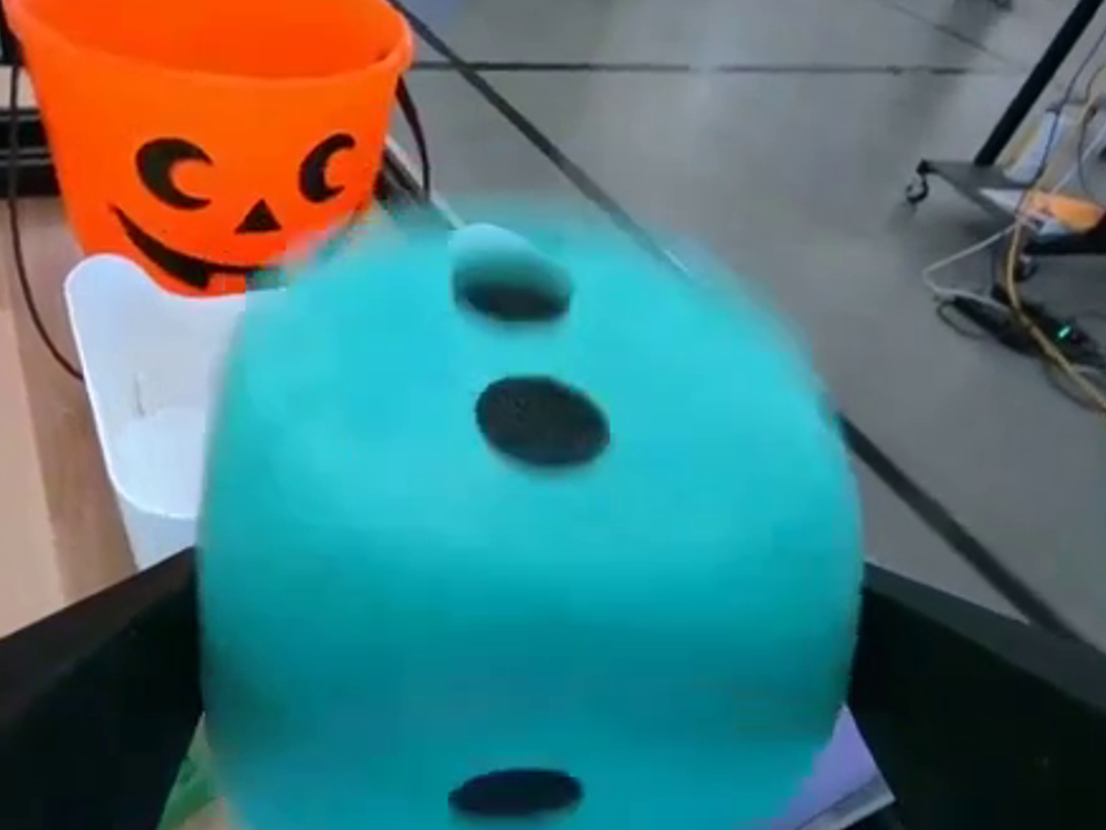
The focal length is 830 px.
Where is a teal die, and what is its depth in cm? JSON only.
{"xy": [530, 517], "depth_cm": 7.7}
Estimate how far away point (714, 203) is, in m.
2.63
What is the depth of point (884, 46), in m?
4.34
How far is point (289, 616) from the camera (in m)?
0.08
